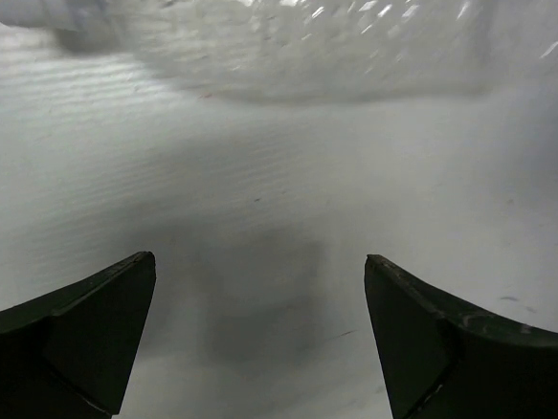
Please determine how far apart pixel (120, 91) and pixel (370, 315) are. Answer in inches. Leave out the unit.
5

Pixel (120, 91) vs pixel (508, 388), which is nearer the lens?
pixel (508, 388)

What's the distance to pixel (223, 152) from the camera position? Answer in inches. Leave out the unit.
7

